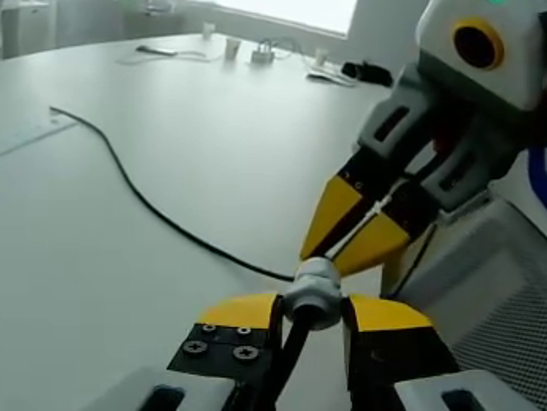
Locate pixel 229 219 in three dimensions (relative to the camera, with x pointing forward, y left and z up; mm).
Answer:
(433, 57, -19)

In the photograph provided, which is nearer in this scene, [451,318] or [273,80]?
[451,318]

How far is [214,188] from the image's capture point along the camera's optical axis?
49.0 centimetres

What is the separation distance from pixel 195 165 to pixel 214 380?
48.6cm

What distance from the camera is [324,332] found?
312 millimetres

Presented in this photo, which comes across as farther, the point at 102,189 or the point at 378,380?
the point at 102,189

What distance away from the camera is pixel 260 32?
7.739 feet

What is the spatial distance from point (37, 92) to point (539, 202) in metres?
2.28

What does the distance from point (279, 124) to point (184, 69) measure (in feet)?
1.63

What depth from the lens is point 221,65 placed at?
118.7cm

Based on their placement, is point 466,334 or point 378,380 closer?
point 378,380

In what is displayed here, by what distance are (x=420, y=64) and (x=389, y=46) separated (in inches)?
89.71

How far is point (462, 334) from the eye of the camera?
0.26 meters

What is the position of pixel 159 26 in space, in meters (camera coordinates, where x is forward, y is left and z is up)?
(2.376, 0.992, 1.424)

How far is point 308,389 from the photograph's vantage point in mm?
256

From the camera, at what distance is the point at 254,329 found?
3.67 inches

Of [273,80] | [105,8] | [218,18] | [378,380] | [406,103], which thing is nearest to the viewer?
[378,380]

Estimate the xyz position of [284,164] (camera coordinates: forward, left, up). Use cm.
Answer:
(59.8, -2.0, 7.4)

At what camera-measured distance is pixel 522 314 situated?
0.21m

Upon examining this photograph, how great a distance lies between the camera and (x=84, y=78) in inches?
29.95

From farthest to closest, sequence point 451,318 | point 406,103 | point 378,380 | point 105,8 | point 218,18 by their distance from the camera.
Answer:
1. point 218,18
2. point 105,8
3. point 451,318
4. point 406,103
5. point 378,380

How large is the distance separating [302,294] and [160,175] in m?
0.41

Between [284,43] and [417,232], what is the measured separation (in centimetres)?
243.0
